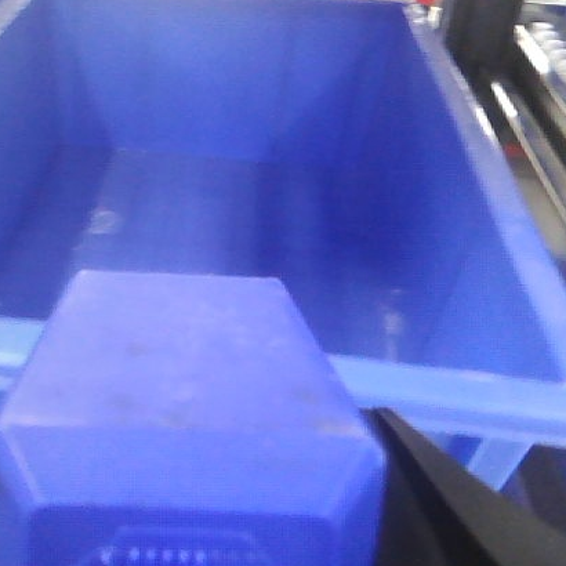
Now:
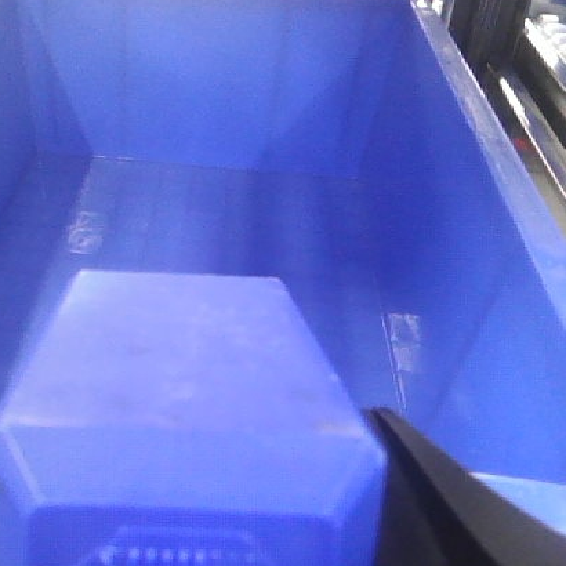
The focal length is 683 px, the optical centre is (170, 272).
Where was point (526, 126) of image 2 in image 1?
[516, 125]
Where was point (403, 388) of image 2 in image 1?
[390, 350]
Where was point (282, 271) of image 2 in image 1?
[287, 251]
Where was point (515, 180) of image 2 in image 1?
[482, 161]
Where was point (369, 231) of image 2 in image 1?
[365, 217]
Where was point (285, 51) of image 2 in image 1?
[291, 54]
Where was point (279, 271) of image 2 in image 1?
[284, 251]
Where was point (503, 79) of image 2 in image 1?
[495, 82]
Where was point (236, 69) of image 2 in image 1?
[247, 70]
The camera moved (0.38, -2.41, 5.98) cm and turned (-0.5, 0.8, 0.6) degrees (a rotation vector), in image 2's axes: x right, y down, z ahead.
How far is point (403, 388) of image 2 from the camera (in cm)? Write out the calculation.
Same point in image 1: (390, 350)
Lens distortion: small
With the camera's turn undone = (390, 350) rotated by (0.5, -0.8, -0.6) degrees = (380, 341)
Shift in y = 341 − 388 = -47 px
Pixels from centre = 341 − 272 = 69 px
Depth = (focal length × move down − pixels from centre × move ahead) / shift = (683 × (-2.41) − 69 × 5.98) / (-47) = (-1646.03 − 412.62) / (-47) = -2058.65 / (-47) = 43.8 cm
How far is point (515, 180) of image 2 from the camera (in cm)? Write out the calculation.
Same point in image 1: (482, 161)
Lens distortion: small
With the camera's turn undone = (482, 161) rotated by (0.5, -0.8, -0.6) degrees = (470, 152)
Shift in x = 470 − 515 = -45 px
Pixels from centre = 470 − 170 = 300 px
Depth = (focal length × move right − pixels from centre × move ahead) / shift = (683 × 0.38 − 300 × 5.98) / (-45) = (259.54 − 1794) / (-45) = -1534.46 / (-45) = 34.1 cm
